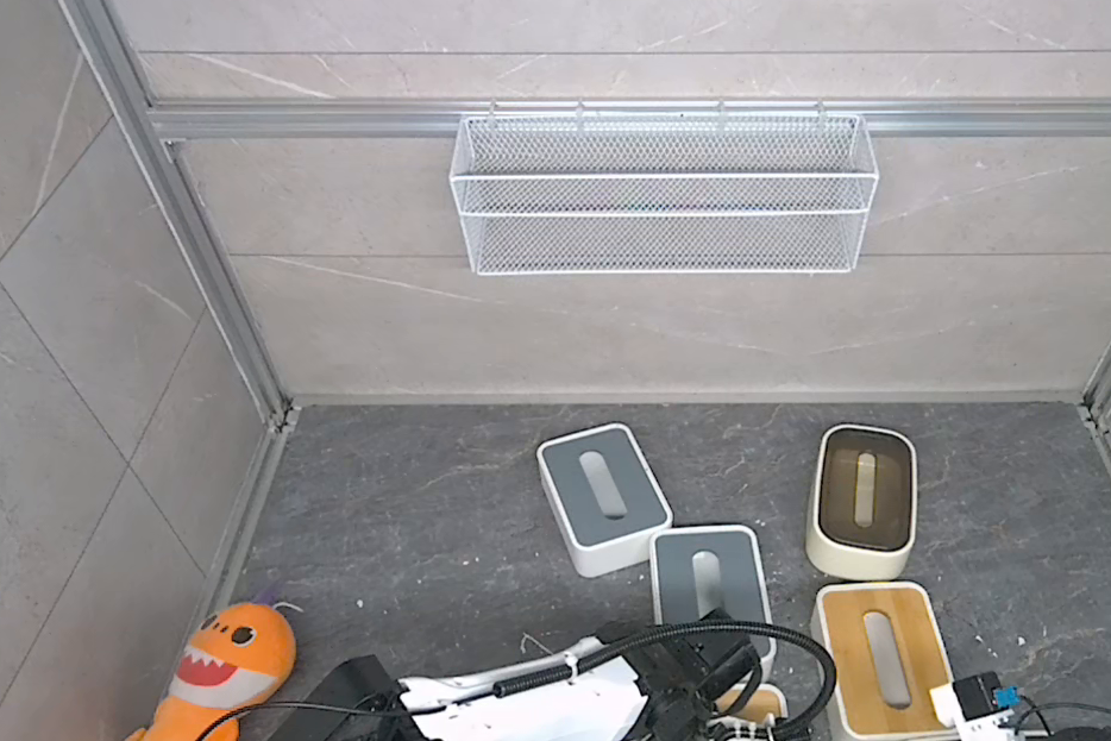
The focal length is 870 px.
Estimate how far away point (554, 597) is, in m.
1.028
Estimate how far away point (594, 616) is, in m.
1.014
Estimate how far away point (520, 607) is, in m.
1.023
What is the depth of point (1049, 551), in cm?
107.6
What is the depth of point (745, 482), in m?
1.140
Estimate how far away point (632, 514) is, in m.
1.034
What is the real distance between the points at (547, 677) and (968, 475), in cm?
78.2
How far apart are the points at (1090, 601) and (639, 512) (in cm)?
54.5
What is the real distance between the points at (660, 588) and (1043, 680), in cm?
44.0
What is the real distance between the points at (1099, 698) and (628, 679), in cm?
62.2
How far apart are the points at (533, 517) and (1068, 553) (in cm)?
67.0
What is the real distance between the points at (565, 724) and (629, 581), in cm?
48.3
